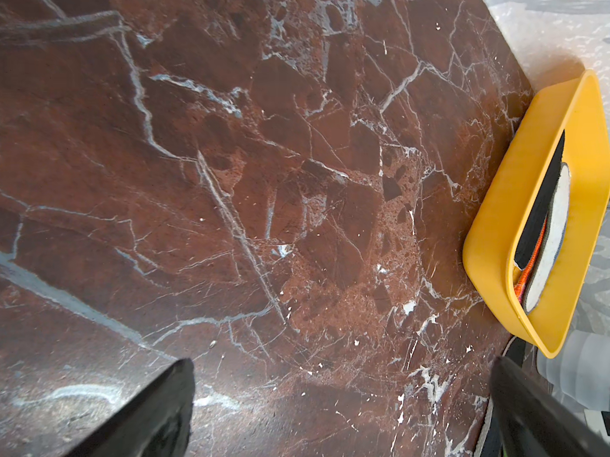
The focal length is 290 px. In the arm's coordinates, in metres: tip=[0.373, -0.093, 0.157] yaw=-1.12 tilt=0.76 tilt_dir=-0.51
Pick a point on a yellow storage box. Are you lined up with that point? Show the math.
Yellow storage box: at (564, 106)
Where the gripper would land if lowered straight down: (221, 273)
Error right in the picture ≈ 0.414 m
Error up in the picture ≈ 0.155 m
Picture right, in the arm's axes = (cos(yaw), sin(yaw)) = (cos(-1.12), sin(-1.12)) = (0.436, -0.900)
Picture up, in the arm's axes = (-sin(yaw), cos(yaw)) = (0.900, 0.436)
Move = error right * picture right + error up * picture up = 0.414 * (0.436, -0.900) + 0.155 * (0.900, 0.436) = (0.320, -0.305) m
Target = tip + move = (0.373, -0.093) + (0.320, -0.305) = (0.693, -0.398) m
Length of the move = sqrt(0.320^2 + (-0.305)^2) = 0.442 m
Lined up (within 0.02 m)? 0.442 >= 0.02, so no
